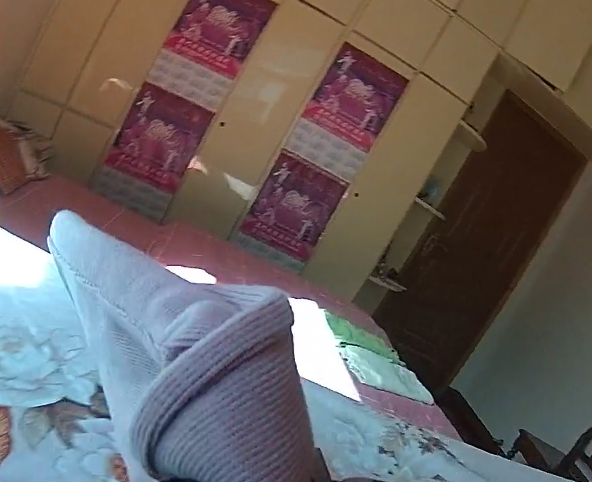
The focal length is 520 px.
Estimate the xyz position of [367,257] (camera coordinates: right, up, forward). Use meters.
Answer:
(0.386, -0.084, 2.792)

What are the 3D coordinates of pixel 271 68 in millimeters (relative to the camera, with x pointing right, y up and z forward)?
(-113, 850, 2450)

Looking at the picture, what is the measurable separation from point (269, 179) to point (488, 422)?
2.176 m

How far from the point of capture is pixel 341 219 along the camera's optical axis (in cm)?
271.1

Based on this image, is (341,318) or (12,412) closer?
(12,412)

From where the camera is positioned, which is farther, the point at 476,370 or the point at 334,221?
the point at 476,370

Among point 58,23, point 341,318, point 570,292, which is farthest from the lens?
point 570,292

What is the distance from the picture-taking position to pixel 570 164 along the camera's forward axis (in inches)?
130.93

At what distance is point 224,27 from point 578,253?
260.8 centimetres

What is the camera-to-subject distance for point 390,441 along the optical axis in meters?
0.508

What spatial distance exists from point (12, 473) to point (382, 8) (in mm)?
2631

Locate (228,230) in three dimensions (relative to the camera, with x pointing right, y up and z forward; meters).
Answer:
(-0.340, 0.054, 2.619)

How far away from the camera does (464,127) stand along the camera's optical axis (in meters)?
2.743

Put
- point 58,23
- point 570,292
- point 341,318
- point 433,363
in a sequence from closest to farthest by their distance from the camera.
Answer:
point 341,318, point 58,23, point 570,292, point 433,363

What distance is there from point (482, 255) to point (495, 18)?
63.02 inches

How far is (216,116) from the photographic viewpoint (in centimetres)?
247.2

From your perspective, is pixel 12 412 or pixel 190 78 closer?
pixel 12 412

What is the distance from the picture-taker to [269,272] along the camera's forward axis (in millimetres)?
2011

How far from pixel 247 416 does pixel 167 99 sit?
2503 mm

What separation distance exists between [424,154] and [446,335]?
1.428 meters

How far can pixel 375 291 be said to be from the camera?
123.42 inches

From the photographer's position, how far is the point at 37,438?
266 mm

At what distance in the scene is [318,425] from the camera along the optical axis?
465 millimetres
